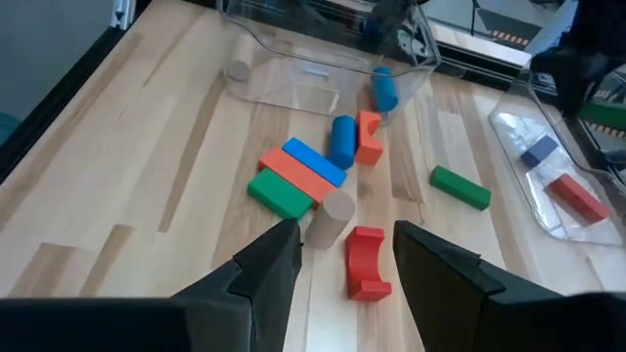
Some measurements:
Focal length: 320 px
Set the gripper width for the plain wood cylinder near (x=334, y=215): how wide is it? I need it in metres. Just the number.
0.028
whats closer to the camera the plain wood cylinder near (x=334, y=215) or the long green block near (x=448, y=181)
plain wood cylinder
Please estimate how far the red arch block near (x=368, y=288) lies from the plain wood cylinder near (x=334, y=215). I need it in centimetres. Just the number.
6.8
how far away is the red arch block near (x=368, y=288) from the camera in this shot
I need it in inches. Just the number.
10.4
